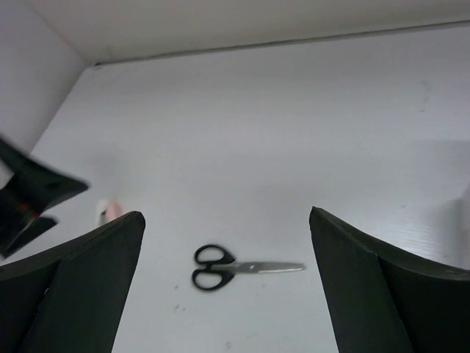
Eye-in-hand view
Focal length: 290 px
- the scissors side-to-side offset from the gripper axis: 1.1 cm left.
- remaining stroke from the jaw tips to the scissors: 8.1 cm.
